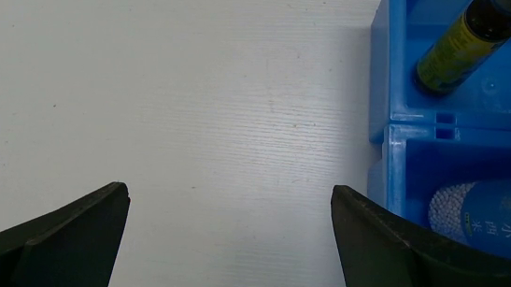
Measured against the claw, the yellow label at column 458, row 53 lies right.
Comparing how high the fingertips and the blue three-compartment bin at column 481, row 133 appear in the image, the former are lower.
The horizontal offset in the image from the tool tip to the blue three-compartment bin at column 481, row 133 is 16.1 cm to the right.
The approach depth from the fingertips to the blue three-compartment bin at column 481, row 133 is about 7.7 cm.
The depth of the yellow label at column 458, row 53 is 27.9 cm.
